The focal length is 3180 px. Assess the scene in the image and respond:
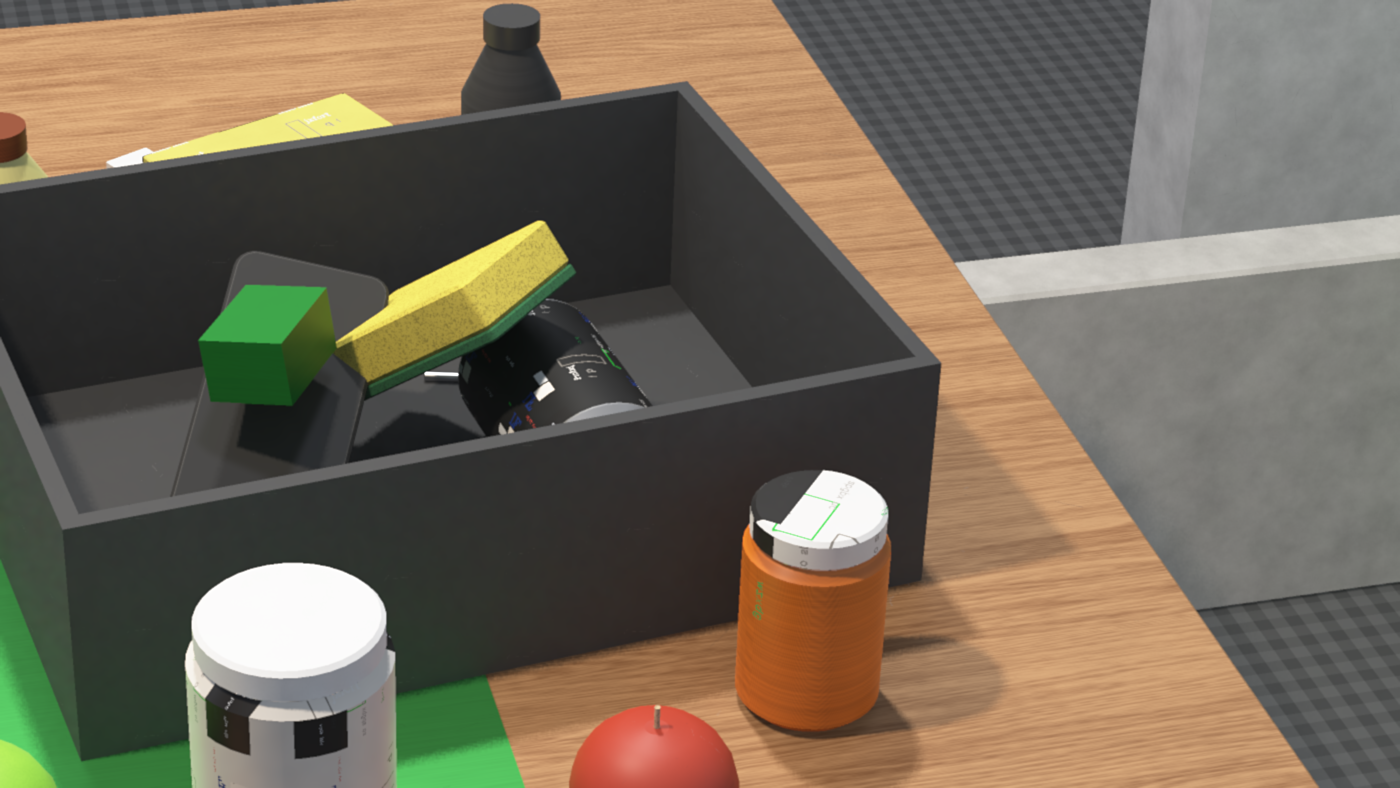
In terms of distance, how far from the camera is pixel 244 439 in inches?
58.85

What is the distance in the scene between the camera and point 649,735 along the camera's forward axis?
1.288 metres

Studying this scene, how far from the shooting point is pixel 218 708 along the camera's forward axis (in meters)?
1.220

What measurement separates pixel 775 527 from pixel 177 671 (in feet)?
0.859

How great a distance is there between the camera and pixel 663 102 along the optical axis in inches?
65.30

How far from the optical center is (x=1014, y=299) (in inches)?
108.27

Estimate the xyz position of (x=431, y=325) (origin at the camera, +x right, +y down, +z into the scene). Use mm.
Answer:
(-125, -32, 1480)

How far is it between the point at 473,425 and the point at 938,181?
2173 millimetres

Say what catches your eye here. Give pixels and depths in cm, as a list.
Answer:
- sponge (456,309): 146.7 cm

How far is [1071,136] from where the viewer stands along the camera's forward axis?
382.5cm

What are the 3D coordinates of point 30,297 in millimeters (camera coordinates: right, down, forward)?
(-330, -48, 1571)

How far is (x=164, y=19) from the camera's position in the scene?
1.984 m

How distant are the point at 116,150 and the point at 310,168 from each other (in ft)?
0.913

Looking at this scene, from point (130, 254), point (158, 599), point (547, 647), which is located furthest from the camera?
point (130, 254)

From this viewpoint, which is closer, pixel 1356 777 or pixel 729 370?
pixel 729 370

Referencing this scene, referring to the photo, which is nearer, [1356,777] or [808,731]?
[808,731]

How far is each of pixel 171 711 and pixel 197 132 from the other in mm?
574

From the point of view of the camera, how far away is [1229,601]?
3002mm
